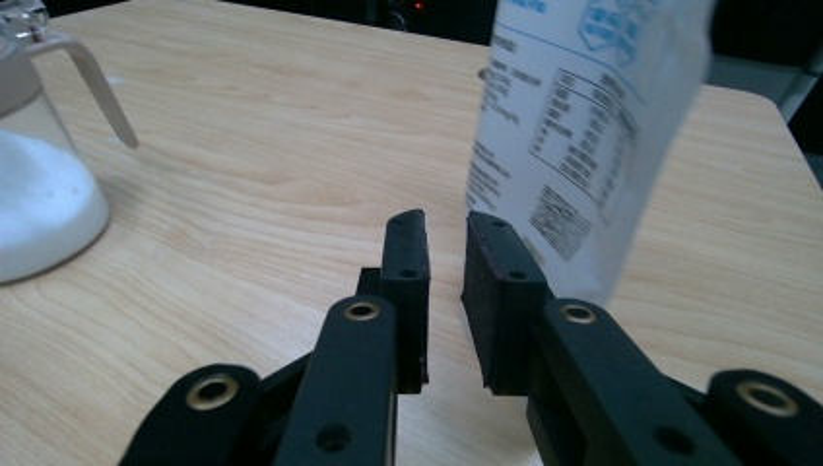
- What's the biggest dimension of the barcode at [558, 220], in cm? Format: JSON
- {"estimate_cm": 1.8}
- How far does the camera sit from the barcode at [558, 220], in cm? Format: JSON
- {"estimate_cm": 12.9}
